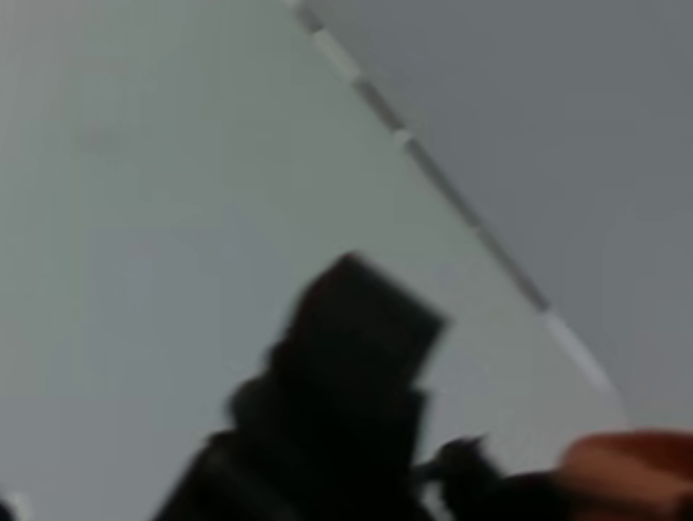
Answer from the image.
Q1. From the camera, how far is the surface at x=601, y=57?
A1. Its depth is about 26.7 in.

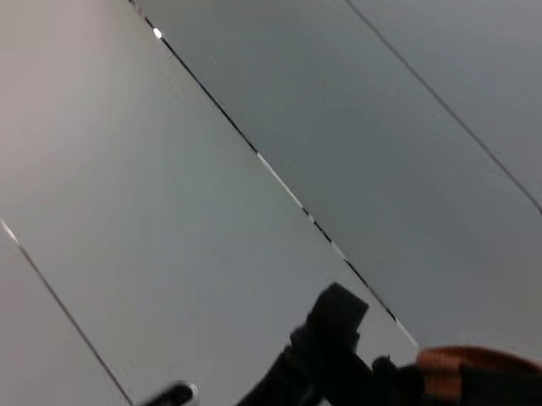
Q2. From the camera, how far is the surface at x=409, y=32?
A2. Its depth is about 21.6 in.

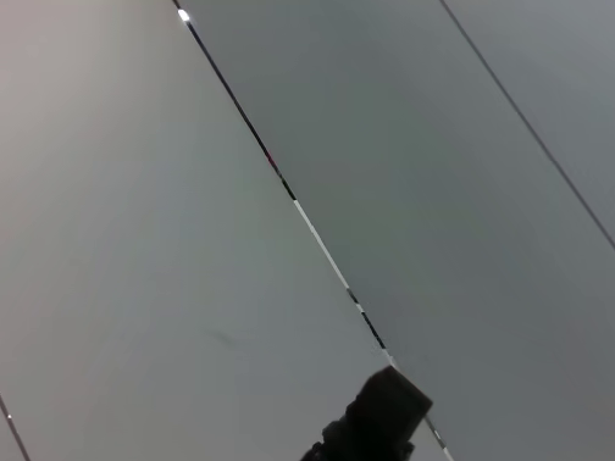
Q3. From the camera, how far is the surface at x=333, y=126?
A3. Its depth is about 31.5 in.

